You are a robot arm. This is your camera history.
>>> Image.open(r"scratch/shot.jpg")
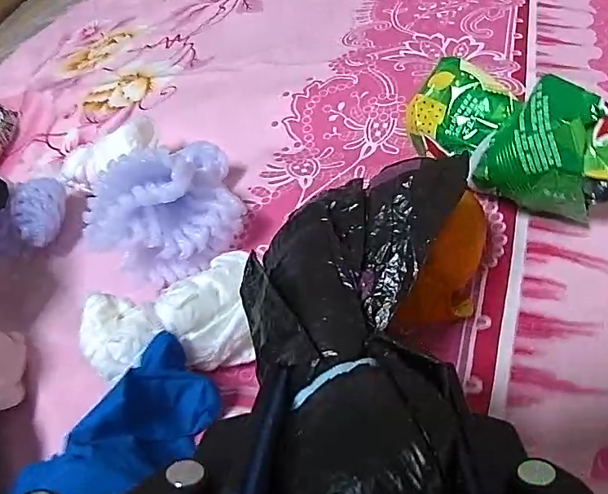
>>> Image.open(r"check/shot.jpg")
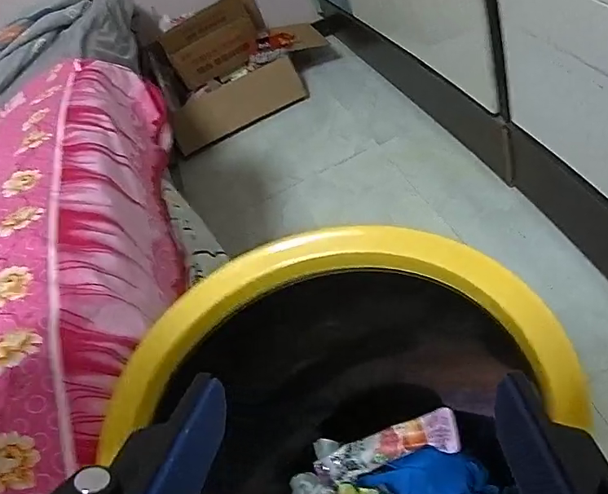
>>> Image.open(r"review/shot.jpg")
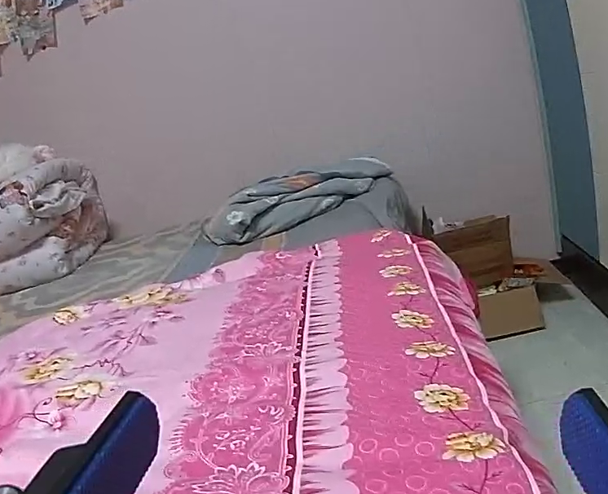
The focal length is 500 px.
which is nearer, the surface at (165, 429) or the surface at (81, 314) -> the surface at (165, 429)
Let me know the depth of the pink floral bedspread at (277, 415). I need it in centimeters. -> 46.8 centimetres
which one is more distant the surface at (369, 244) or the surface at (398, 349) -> the surface at (369, 244)
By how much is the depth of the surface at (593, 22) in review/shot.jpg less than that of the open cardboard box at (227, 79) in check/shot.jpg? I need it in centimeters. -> 38.0 centimetres
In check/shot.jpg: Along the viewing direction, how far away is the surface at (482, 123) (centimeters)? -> 97.1 centimetres
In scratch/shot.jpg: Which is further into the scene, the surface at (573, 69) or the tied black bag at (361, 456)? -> the surface at (573, 69)
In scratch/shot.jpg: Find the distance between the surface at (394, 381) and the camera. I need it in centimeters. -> 10.3 centimetres
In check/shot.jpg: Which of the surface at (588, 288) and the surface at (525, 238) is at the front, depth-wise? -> the surface at (588, 288)
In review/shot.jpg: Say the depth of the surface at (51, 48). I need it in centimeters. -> 184.7 centimetres
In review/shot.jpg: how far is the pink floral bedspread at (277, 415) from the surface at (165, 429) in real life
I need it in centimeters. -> 12.7 centimetres
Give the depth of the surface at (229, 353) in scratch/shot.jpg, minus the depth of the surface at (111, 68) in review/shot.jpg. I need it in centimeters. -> -167.2 centimetres
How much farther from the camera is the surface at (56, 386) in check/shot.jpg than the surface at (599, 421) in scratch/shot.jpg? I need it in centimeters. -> 16.2 centimetres
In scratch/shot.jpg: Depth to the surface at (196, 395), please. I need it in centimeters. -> 16.8 centimetres
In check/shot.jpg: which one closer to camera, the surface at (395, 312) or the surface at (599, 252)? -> the surface at (395, 312)
